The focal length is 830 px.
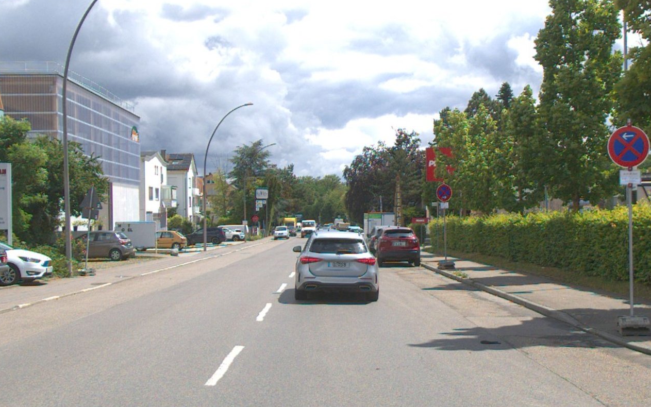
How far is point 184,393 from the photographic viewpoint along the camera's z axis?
7.75 metres

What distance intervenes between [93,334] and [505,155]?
70.0ft

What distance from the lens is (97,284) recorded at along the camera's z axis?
2593 centimetres

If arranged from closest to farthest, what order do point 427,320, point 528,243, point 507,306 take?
point 427,320 → point 507,306 → point 528,243

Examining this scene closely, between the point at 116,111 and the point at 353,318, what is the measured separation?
65002 mm

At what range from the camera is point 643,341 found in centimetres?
1104

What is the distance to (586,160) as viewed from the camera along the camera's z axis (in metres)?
24.2

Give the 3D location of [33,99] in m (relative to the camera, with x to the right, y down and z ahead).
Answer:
(-20.24, -6.89, 58.45)

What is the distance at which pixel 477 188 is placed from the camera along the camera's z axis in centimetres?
3802

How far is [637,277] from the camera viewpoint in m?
18.5

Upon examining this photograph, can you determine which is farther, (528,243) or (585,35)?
(528,243)

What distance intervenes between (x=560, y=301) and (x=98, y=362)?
9687 millimetres

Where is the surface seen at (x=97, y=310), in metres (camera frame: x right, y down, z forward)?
(-4.66, 2.09, 17.09)

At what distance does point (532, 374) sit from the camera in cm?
886

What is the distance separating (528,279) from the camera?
2311 centimetres

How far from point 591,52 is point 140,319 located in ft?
49.4

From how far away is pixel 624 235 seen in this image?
18.4 m

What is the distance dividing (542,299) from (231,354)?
27.8ft

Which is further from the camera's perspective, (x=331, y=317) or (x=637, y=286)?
(x=637, y=286)

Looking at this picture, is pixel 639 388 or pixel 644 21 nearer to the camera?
pixel 639 388

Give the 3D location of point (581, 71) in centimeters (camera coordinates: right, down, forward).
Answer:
(770, -380, 2496)

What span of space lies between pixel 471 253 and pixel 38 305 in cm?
2454

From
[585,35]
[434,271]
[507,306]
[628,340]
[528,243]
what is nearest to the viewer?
[628,340]
